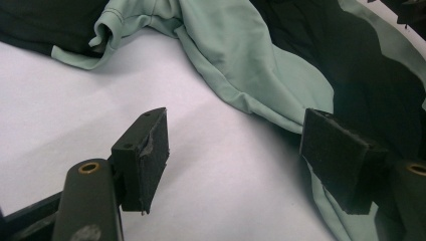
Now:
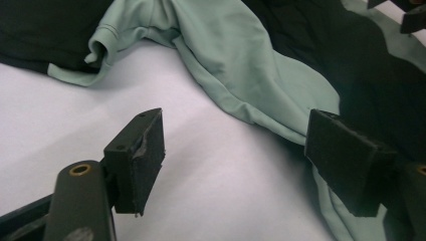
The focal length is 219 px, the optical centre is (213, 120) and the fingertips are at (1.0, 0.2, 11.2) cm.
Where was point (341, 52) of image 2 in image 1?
[336, 50]
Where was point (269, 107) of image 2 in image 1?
[267, 98]
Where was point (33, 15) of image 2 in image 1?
out of view
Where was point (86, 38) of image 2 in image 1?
[92, 21]
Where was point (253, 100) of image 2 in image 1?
[251, 91]
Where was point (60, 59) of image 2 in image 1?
[64, 42]
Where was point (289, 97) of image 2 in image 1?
[287, 88]
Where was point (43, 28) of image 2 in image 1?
[47, 11]
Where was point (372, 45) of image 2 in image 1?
[366, 45]
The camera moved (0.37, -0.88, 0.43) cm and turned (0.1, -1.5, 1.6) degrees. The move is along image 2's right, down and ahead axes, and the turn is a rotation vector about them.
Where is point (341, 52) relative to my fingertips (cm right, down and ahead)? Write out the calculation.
In image 1: (336, 50)
Lens distortion: small
With the camera's turn undone = (336, 50) rotated by (-0.1, 1.5, -1.6) degrees = (342, 46)
Shift in y = 46 - 52 = -6 px, too small to triangulate
Depth by eye ~ 23.7 cm
Right of the camera ~ 14.0 cm
Down from the camera ~ -7.4 cm
Offset = (right, down, depth) - fingertips = (14.0, -7.4, 23.7) - (1.0, 0.2, 11.2) = (13.0, -7.6, 12.5) cm
Would closing now pinch that exact spot? no
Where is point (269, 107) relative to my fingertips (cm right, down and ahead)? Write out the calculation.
In image 1: (267, 98)
Lens distortion: small, but the parallax is too slight for a reliable depth
Depth by eye ~ 16.0 cm
Right of the camera = (x - centre x) * depth / focal length = (269 - 213) * 16.0 / 219 = 4.1 cm
Down from the camera = (y - centre y) * depth / focal length = (107 - 120) * 16.0 / 219 = -0.9 cm
Offset = (right, down, depth) - fingertips = (4.1, -0.9, 16.0) - (1.0, 0.2, 11.2) = (3.1, -1.1, 4.8) cm
Would closing now pinch that exact spot? no
